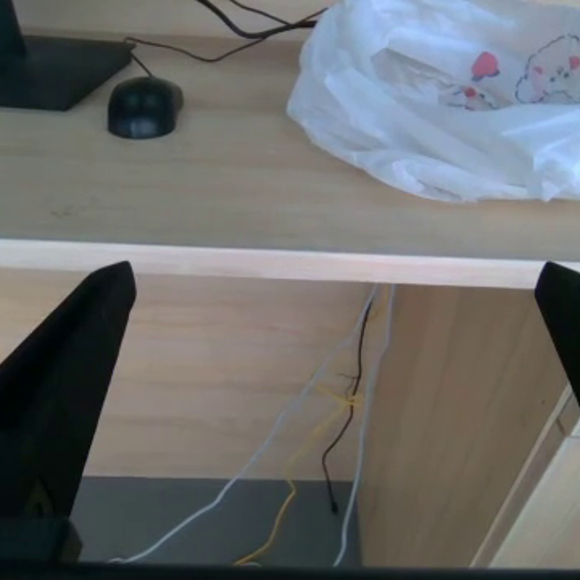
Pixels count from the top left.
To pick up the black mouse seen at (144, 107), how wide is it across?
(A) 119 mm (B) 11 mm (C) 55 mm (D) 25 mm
(C)
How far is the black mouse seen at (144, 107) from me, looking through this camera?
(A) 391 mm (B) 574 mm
(A)
